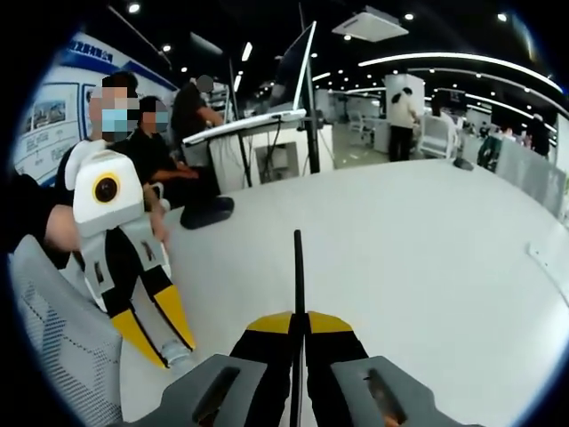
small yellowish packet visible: no
